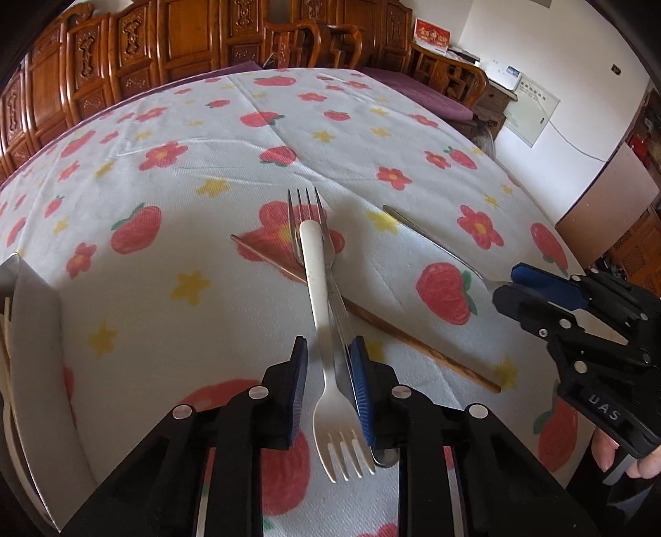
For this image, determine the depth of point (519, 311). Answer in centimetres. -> Roughly 11.2 centimeters
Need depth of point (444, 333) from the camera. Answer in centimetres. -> Roughly 14.9 centimeters
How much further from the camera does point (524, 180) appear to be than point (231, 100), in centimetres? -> Roughly 89.4 centimeters
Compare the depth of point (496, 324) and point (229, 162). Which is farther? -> Point (229, 162)
